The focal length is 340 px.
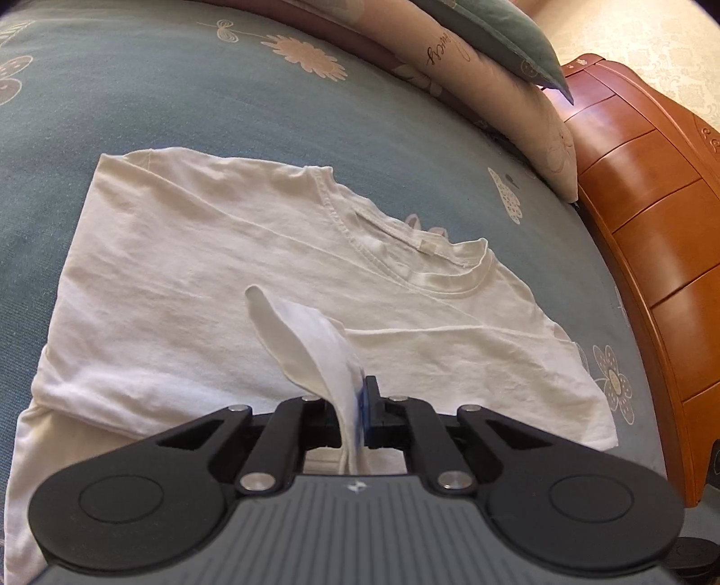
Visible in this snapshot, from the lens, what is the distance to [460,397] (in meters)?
0.214

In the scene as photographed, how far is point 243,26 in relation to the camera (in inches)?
14.61

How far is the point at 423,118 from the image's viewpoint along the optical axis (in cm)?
48.7

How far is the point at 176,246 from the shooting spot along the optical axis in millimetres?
159

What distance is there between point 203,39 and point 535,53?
0.696 metres

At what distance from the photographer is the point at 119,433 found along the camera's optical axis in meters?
0.102

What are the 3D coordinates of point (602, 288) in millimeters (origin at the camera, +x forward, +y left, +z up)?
(609, -561, 33)

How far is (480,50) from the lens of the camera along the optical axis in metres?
0.558

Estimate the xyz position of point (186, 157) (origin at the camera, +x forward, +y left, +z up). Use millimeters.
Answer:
(186, 112, 97)

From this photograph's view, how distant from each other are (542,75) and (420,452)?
2.811ft

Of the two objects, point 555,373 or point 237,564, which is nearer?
point 237,564

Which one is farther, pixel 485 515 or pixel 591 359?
pixel 591 359

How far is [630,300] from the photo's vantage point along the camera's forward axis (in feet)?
2.154

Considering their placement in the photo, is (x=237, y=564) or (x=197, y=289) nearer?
(x=237, y=564)

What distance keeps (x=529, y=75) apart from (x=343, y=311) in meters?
0.783

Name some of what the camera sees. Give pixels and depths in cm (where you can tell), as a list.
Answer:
- blue flowered bedspread (135, 90): 19.5 cm
- wooden bedside cabinet (653, 225)
- white T-shirt (279, 270): 19.1 cm
- pillow (495, 50): 54.4 cm

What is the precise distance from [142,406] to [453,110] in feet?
2.590

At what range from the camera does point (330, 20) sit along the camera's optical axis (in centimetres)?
45.9
